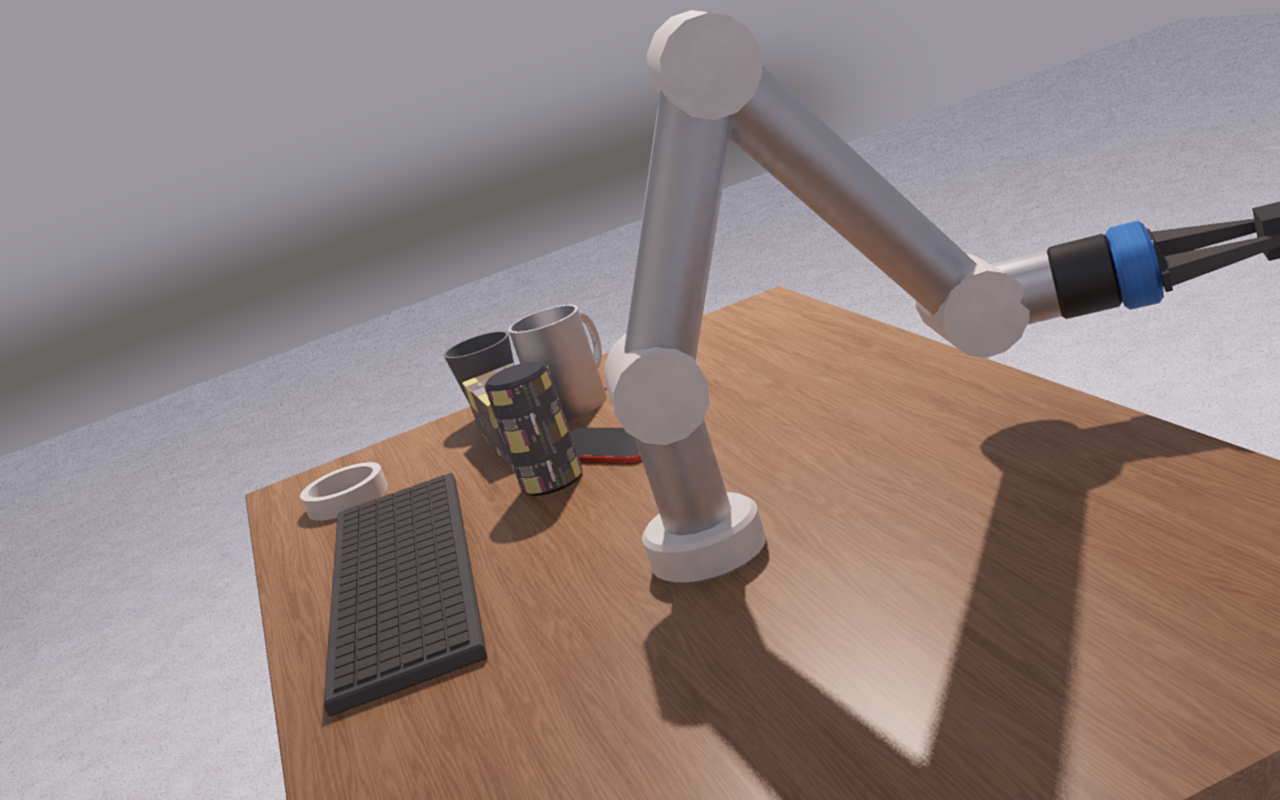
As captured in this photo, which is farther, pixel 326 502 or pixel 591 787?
pixel 326 502

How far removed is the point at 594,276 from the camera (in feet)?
17.847

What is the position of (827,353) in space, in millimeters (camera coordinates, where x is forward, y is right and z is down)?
(1520, 207, -51)

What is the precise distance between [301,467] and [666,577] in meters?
3.271

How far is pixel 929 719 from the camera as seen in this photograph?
0.829 m

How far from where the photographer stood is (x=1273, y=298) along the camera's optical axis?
10.267 ft

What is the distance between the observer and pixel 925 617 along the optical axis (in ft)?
3.083

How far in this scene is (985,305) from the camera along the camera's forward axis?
113.8 centimetres

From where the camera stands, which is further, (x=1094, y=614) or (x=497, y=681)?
(x=497, y=681)

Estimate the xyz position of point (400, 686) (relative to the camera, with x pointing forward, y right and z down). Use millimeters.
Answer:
(1070, -186, 223)

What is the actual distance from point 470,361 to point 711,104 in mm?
699

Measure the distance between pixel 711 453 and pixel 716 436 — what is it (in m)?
0.292

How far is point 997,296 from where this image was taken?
113.7 cm

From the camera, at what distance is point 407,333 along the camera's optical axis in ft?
18.028

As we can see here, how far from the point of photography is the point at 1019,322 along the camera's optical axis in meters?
1.146

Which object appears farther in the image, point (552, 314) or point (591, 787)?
point (552, 314)

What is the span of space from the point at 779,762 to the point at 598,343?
87.3 centimetres
